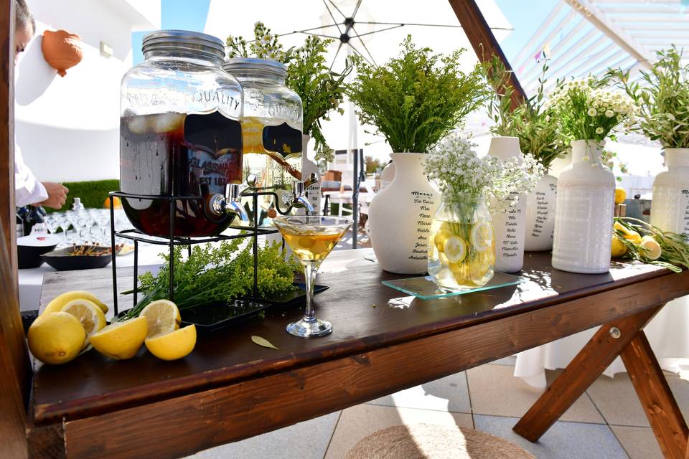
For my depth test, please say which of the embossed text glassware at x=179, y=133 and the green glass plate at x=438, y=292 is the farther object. green glass plate
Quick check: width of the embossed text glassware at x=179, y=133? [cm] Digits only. 17.2
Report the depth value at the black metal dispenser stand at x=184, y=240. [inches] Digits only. 36.7
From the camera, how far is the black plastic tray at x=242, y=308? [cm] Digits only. 93.2
